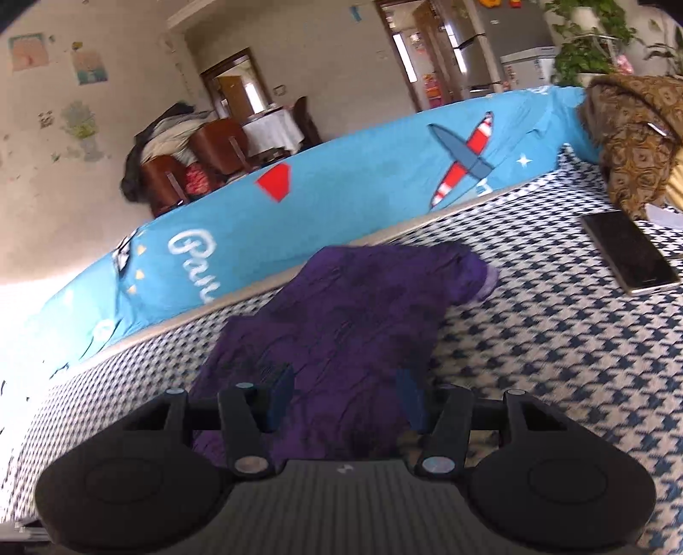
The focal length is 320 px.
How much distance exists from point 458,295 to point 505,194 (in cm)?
27.5

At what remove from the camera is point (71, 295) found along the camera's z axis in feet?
1.676

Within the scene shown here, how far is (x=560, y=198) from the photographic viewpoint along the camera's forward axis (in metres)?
0.391

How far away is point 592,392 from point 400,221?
38.5cm

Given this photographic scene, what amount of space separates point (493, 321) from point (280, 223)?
0.353 meters

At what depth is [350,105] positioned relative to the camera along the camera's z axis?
374.0cm

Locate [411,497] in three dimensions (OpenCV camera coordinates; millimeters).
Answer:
(12, 35, 46)

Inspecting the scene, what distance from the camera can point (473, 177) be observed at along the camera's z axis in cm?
47.4

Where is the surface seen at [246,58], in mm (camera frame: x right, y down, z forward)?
(-1356, -3279, 3349)

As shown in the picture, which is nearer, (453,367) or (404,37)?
(453,367)

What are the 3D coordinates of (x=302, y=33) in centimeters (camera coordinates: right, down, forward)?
(-55.8, -351.7, 318.3)

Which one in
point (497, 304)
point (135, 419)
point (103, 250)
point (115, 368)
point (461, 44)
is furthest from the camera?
point (461, 44)

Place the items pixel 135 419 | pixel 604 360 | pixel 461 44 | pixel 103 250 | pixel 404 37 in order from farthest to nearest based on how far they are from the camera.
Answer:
pixel 404 37 → pixel 461 44 → pixel 103 250 → pixel 604 360 → pixel 135 419

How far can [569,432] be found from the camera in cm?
5.6

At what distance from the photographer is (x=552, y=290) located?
0.878 ft

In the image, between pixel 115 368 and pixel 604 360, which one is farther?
pixel 115 368

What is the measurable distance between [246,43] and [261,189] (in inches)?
172.62

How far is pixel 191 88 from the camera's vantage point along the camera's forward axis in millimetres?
2633

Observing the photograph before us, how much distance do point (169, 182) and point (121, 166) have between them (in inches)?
18.82

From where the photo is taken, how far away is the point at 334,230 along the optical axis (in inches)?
19.53

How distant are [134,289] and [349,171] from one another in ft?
1.467

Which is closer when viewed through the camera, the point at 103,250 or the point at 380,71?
the point at 103,250

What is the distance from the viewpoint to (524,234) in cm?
35.5
